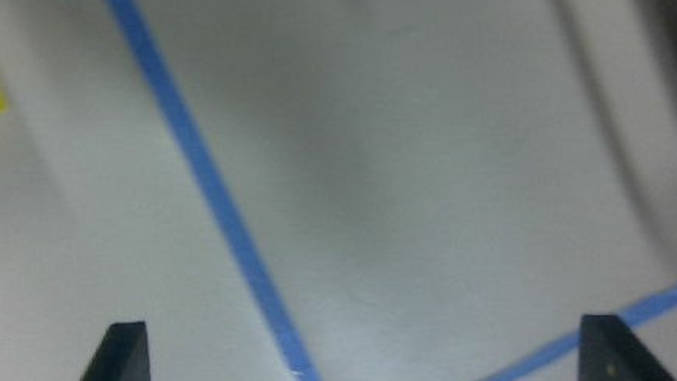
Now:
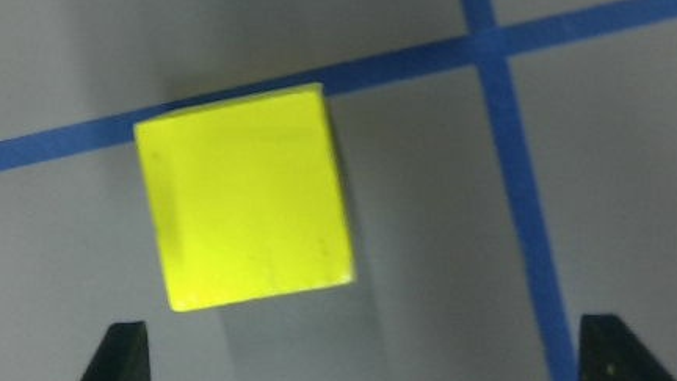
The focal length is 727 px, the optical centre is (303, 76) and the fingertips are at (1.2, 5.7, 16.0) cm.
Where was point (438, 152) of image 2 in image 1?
[64, 24]
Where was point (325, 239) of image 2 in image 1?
out of view
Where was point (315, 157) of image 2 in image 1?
out of view
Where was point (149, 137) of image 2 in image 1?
out of view
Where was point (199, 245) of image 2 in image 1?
out of view
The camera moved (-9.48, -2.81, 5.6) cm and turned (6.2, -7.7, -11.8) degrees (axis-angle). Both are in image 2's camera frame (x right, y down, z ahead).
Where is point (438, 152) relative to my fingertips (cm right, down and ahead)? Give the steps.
Same point in image 1: (64, 24)
Lens distortion: small
Without the rotation = (64, 24) rotated by (-6.2, 7.7, 11.8) degrees = (176, 67)
Shift in x = 176 - 438 = -262 px
Pixels from centre = 176 - 303 = -127 px
Depth = (focal length * move right - pixels from centre * move ahead) / shift = (727 * (-9.48) - (-127) * 5.6) / (-262) = (-6891.96 - (-711.2)) / (-262) = -6180.76 / (-262) = 23.6 cm
Right of the camera = (x - centre x) * depth / focal length = (438 - 303) * 23.6 / 727 = 4.4 cm
Down from the camera = (y - centre y) * depth / focal length = (152 - 76) * 23.6 / 727 = 2.5 cm
Offset = (right, down, depth) - fingertips = (4.4, 2.5, 23.6) - (1.2, 5.7, 16.0) = (3.2, -3.2, 7.6) cm
Would the fingertips close on that exact spot? no
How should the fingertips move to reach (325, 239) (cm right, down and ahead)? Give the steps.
Same point in image 1: out of view, so can't triangulate
Depth ≈ 19.0 cm
Right of the camera = (x - centre x) * depth / focal length = (325 - 303) * 19.0 / 727 = 0.6 cm
Down from the camera = (y - centre y) * depth / focal length = (239 - 76) * 19.0 / 727 = 4.3 cm
Offset = (right, down, depth) - fingertips = (0.6, 4.3, 19.0) - (1.2, 5.7, 16.0) = (-0.6, -1.4, 3.0) cm
Would the fingertips close on that exact spot? no
